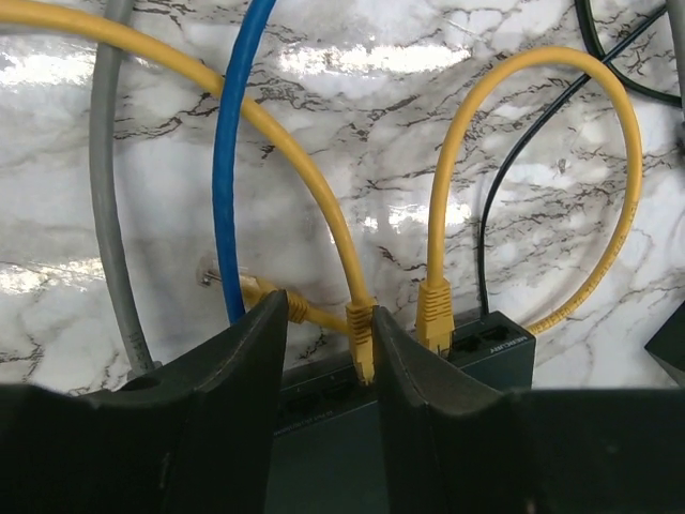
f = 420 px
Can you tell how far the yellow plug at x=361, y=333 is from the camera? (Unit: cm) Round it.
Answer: 15 cm.
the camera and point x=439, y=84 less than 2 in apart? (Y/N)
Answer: N.
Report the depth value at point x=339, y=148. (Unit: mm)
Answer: 152 mm.
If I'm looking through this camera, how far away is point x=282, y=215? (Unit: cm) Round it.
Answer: 15 cm.
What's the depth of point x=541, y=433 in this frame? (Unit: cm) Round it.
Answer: 3 cm.
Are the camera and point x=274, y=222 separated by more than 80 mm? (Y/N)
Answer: Y.
